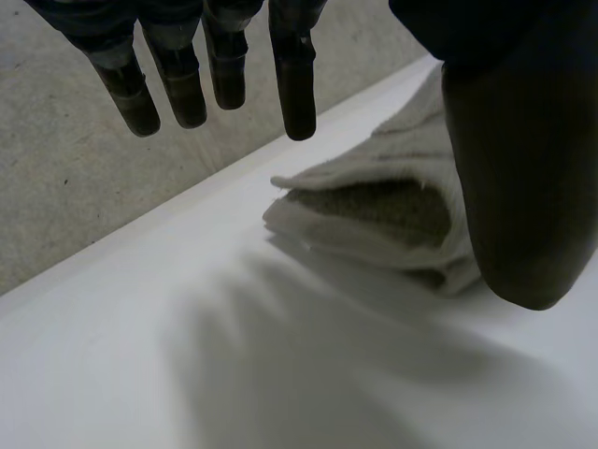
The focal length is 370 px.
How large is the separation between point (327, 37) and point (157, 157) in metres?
0.42

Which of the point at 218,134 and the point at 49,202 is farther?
the point at 218,134

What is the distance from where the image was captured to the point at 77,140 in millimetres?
546

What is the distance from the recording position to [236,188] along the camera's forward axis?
1.664 feet

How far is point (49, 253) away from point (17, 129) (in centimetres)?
18.2

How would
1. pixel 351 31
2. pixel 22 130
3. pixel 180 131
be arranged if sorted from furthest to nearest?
pixel 351 31
pixel 180 131
pixel 22 130

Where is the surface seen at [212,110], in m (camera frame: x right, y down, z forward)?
(-0.153, -0.204, 0.641)

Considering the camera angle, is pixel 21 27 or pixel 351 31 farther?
pixel 351 31

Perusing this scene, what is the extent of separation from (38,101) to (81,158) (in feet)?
0.30

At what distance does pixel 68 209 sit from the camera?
55.3 cm

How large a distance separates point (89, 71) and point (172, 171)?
187 mm

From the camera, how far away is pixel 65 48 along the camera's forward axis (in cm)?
52.4

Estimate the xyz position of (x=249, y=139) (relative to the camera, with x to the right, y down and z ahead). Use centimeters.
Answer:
(-9.5, -16.4, 68.5)

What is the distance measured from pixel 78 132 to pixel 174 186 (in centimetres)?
16.1

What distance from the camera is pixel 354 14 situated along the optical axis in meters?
0.77

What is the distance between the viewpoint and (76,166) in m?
0.55

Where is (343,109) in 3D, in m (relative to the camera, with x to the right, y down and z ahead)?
(0.083, -0.226, 0.703)

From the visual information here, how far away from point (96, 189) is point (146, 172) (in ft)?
0.26

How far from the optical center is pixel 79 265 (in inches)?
19.47

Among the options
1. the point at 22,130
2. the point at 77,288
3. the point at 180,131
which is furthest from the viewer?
the point at 180,131

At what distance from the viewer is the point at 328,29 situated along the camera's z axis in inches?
29.10

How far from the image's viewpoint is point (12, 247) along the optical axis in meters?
0.52
